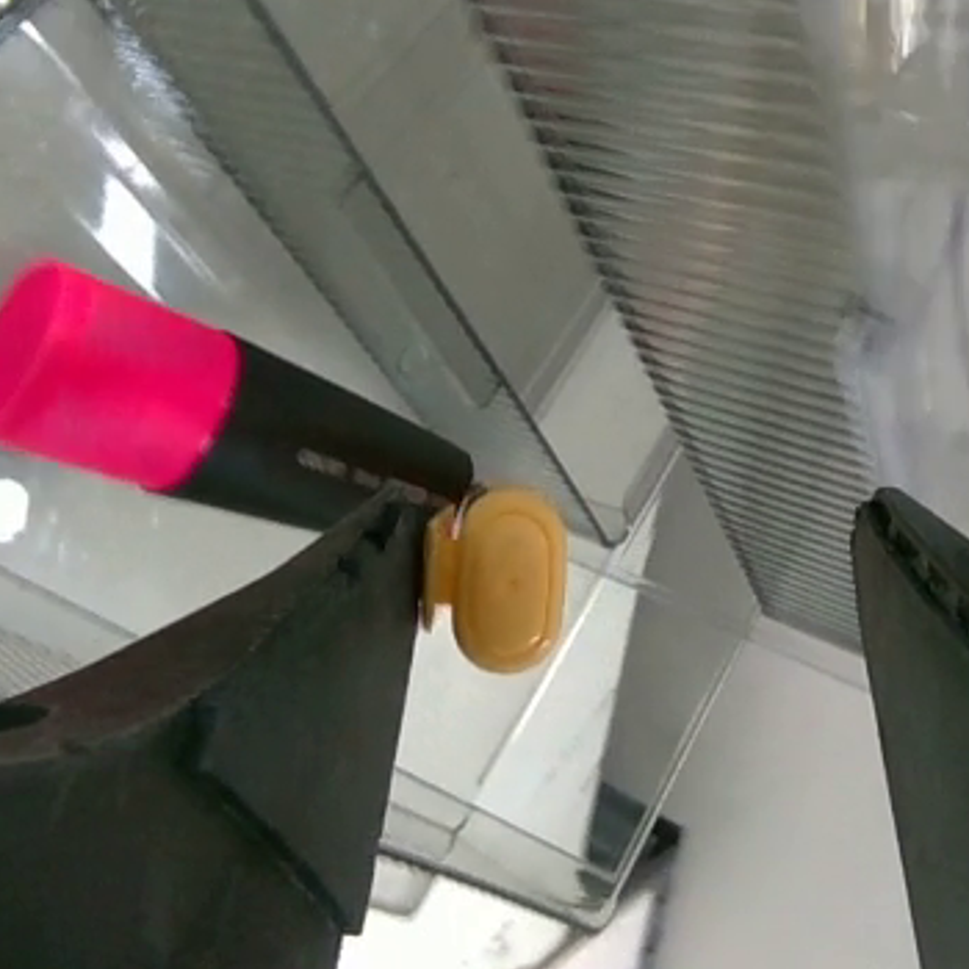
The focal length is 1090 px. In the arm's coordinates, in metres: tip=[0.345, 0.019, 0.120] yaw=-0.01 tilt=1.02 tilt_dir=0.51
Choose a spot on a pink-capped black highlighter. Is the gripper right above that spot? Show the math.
Pink-capped black highlighter: at (164, 400)
Where the gripper would land: (315, 390)
Gap right in the image ≈ -0.027 m
Gap up in the image ≈ 0.010 m
Image right, in the arm's axes = (cos(yaw), sin(yaw)) = (cos(-0.01), sin(-0.01)) = (1.000, -0.010)
Image up, in the arm's axes = (-sin(yaw), cos(yaw)) = (0.010, 1.000)
Move = gap right × image right + gap up × image up = -0.027 × (1.000, -0.010) + 0.010 × (0.010, 1.000) = (-0.027, 0.010) m
New position = tip + move = (0.345, 0.019) + (-0.027, 0.010) = (0.318, 0.029) m
Length of the move = √((-0.027)² + 0.010²) = 0.029 m
Lined up (within 0.02 m)? 0.029 ≥ 0.02, so no
